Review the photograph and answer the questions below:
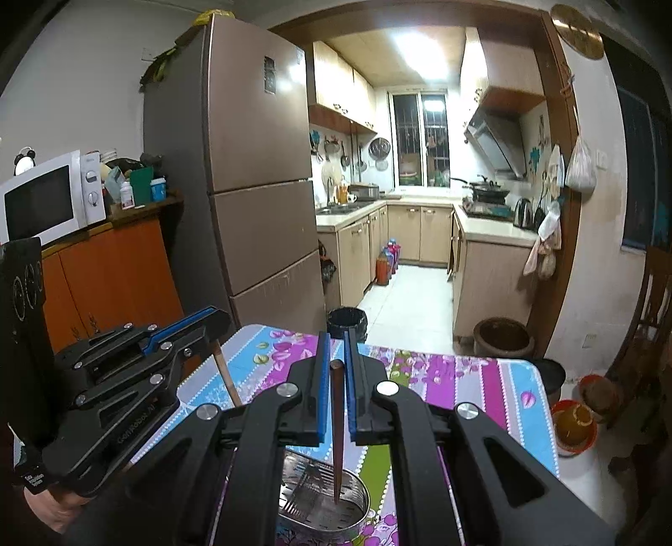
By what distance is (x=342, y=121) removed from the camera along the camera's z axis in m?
2.123

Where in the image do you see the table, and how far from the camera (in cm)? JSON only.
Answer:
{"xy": [462, 378], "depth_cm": 45.5}

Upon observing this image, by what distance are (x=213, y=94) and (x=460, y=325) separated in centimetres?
178.0

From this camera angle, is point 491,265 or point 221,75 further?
point 491,265

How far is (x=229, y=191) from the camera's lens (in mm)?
740

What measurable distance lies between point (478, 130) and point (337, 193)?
1.637 meters

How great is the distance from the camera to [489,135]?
162.1cm

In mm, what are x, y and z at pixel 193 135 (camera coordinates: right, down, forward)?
(-473, -469, 661)

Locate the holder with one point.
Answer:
[326,500]

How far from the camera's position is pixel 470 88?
148.2cm

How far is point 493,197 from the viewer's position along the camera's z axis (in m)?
1.673

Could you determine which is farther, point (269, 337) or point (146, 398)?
point (269, 337)

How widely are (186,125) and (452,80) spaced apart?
9.847 ft

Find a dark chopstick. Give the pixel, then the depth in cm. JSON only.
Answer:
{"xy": [337, 433], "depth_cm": 11.7}

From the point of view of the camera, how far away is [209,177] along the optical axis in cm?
67.6

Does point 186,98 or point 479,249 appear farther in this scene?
point 479,249

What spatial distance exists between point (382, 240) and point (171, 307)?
2.267 m

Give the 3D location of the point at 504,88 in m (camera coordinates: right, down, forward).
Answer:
(0.926, -1.048, 0.906)

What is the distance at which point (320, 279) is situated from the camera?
1324 mm

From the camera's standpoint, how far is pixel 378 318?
2043mm
